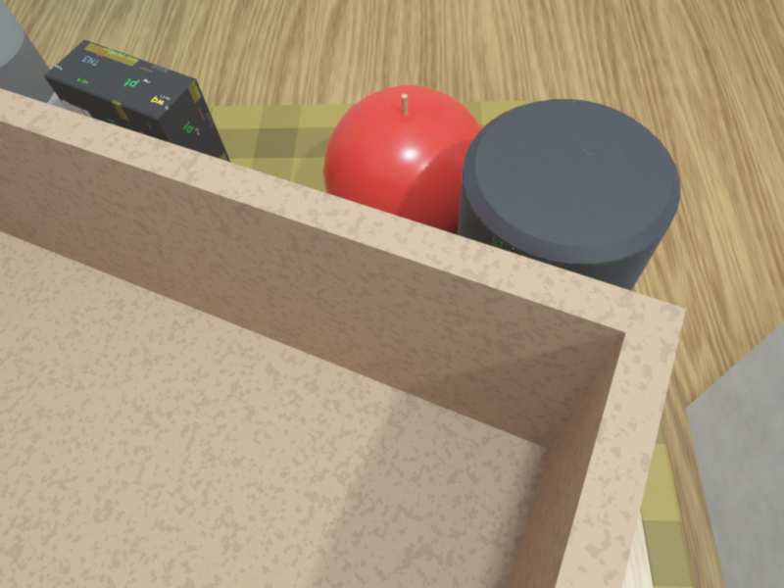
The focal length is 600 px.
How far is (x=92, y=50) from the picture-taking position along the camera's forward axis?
29.8 centimetres

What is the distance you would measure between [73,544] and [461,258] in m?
0.209

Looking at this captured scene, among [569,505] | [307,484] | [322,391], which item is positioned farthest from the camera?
[322,391]

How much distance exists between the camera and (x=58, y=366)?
0.296m

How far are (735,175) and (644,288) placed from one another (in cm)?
31.6

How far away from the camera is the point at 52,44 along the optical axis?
139.3 centimetres

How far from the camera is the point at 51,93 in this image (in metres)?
0.330

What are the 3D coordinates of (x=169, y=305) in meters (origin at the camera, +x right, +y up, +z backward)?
(-0.116, -0.006, -0.310)

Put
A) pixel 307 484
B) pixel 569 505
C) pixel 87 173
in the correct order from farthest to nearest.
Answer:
1. pixel 307 484
2. pixel 87 173
3. pixel 569 505

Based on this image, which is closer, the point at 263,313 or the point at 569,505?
the point at 569,505

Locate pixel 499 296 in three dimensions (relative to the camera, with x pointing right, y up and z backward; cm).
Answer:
(3.1, -0.1, -17.4)

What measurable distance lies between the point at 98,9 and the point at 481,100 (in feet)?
3.184

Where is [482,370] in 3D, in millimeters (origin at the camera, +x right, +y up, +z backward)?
(34, -29, -223)

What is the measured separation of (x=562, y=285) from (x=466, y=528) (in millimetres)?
128

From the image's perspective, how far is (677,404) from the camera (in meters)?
0.892

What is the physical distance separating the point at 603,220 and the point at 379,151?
0.108 metres

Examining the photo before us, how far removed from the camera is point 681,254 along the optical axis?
1.021 meters

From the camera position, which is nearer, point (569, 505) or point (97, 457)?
point (569, 505)

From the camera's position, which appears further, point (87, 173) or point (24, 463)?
point (24, 463)

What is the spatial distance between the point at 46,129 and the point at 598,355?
7.98 inches

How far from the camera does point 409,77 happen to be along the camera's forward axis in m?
1.274

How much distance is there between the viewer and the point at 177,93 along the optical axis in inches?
10.99

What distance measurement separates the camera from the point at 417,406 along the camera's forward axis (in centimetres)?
27.6
